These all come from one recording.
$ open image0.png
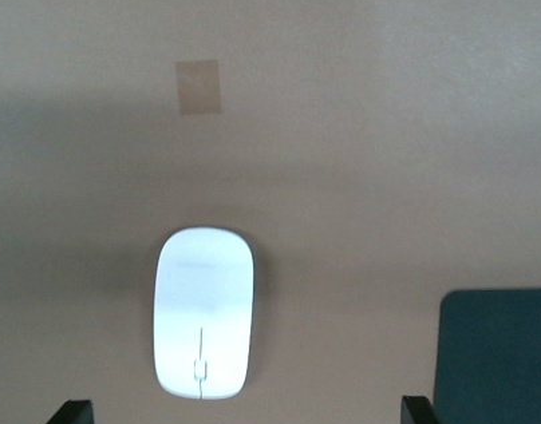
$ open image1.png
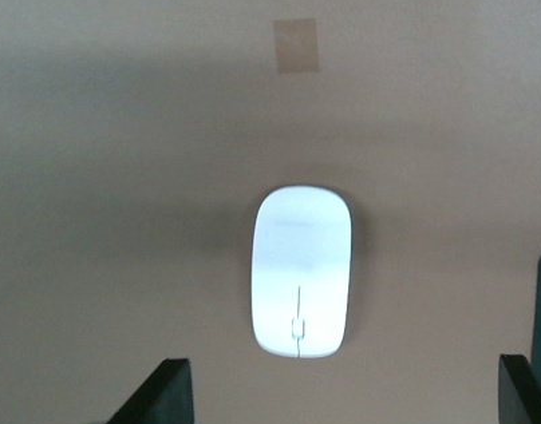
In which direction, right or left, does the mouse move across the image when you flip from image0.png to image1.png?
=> right
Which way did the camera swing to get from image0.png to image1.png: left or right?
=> left
